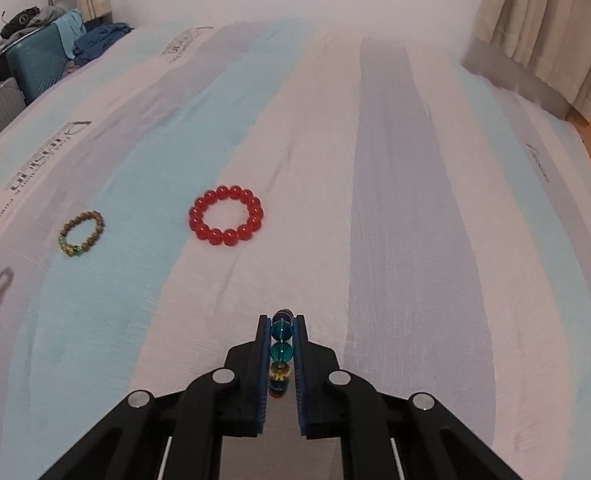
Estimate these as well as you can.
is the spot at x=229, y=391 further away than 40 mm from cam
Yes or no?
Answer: Yes.
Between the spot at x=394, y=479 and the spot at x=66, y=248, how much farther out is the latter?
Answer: 171 mm.
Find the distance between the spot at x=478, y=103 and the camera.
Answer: 554 mm.
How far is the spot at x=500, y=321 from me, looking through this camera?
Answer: 211 mm.
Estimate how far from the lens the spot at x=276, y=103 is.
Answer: 419 mm.
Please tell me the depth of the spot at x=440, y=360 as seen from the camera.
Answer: 187 mm.
